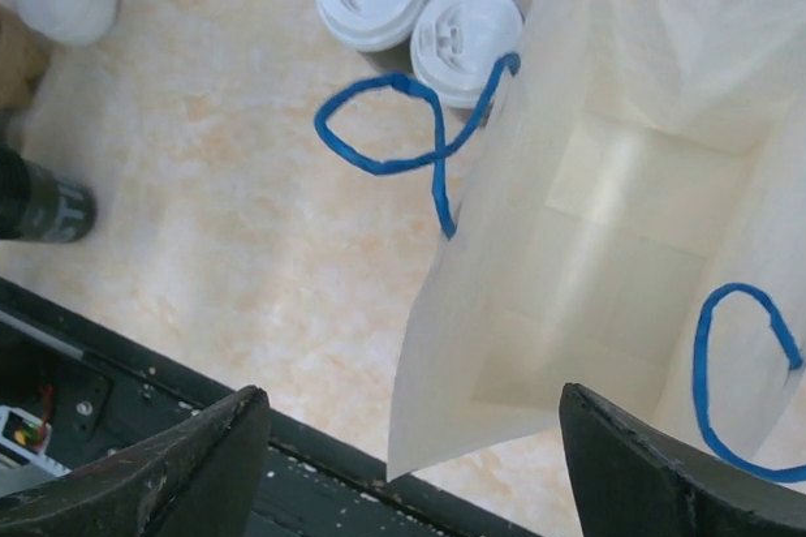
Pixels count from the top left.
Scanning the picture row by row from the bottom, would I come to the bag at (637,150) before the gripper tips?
no

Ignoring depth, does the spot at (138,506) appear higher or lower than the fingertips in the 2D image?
lower

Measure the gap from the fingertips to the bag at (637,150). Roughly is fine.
approx. 16 inches

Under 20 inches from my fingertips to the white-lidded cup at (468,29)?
yes

